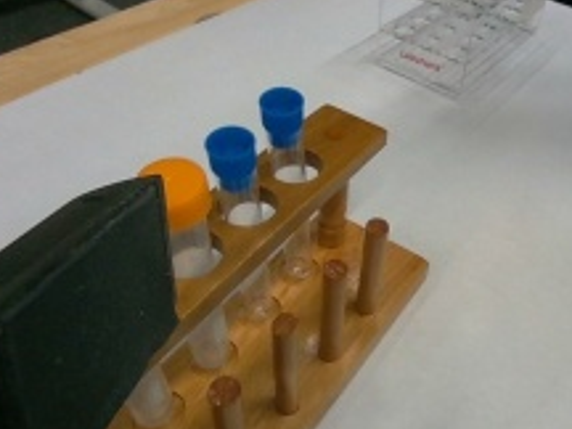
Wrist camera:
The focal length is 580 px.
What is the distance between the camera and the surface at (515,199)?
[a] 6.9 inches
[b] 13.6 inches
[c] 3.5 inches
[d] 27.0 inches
[b]
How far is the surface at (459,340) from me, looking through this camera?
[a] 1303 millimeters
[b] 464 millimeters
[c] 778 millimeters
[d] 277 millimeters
[d]
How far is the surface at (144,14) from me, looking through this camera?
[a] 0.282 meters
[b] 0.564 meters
[b]
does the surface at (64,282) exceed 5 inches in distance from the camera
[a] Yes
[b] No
[b]
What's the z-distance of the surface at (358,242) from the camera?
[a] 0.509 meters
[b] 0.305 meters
[b]
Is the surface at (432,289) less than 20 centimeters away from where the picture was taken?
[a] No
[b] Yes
[a]
